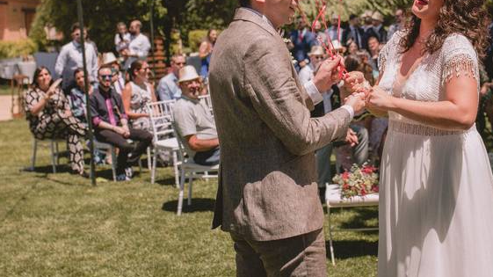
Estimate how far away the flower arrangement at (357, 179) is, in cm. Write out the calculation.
Endpoints: (336, 181), (378, 181)
Physical size ≈ 34.5 cm
Size in the image = 378 - 336 = 42 px
Focal length ≈ 680 px
Distance from the camera = focal length · physical size / size in the image = 680 · 34.5 / 42 = 558.6 cm
